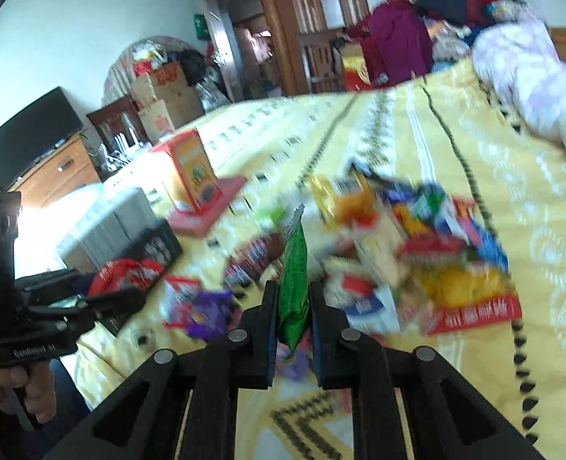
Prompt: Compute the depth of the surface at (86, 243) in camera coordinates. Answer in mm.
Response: approximately 236 mm

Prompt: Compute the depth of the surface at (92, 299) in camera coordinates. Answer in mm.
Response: approximately 117 mm

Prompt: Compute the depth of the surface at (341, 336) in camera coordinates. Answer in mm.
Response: approximately 73 mm

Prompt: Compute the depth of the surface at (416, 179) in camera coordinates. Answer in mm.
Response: approximately 378 mm

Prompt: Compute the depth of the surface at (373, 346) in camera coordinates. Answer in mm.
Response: approximately 69 mm

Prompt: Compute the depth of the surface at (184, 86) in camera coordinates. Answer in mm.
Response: approximately 1661 mm

